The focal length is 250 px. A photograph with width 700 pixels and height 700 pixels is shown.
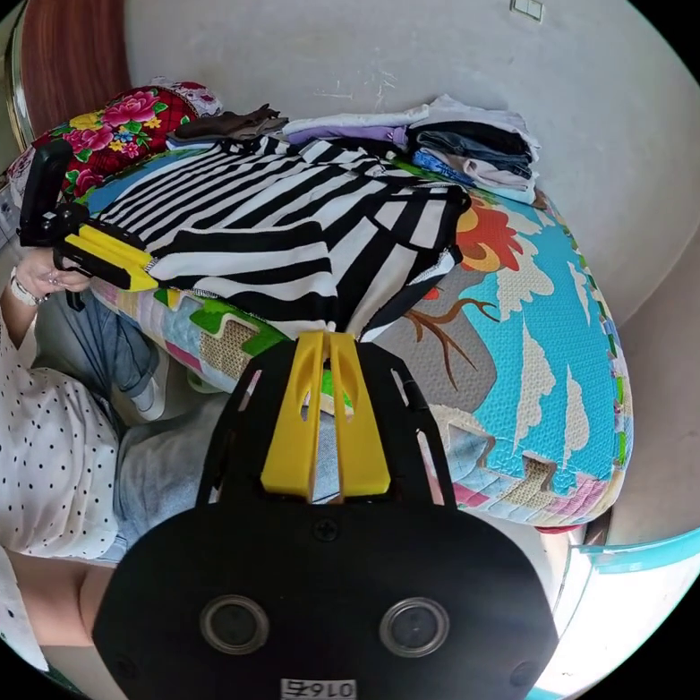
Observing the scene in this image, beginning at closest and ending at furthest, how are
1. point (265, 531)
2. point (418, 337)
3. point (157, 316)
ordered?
point (265, 531), point (418, 337), point (157, 316)

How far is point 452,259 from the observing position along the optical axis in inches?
12.35

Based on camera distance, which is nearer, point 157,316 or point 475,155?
point 157,316

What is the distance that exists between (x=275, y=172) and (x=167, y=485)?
0.720m

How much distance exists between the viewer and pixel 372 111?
0.799 metres

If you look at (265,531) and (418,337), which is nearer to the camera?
(265,531)

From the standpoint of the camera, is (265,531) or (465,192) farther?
(465,192)

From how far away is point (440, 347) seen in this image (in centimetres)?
27.4

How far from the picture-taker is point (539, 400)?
249 mm

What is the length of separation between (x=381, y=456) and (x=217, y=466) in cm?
4.7

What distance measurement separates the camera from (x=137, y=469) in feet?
1.005

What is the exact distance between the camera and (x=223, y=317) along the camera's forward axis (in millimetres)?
276

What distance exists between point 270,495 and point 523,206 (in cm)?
90.1

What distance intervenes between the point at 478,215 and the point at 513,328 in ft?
1.089

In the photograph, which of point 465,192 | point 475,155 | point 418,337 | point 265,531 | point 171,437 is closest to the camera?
point 265,531

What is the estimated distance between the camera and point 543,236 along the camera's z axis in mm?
478

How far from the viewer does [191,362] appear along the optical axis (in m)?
0.355

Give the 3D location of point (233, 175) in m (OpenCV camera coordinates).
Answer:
(-0.302, -0.462, 0.526)

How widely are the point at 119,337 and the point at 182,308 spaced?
2.005 feet

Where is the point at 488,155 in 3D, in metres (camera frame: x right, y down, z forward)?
(0.404, -0.532, 0.523)

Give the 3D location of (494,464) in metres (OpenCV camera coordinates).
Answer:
(0.144, 0.112, 0.215)

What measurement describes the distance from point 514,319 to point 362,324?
220 mm

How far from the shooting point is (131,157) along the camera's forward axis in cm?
60.2
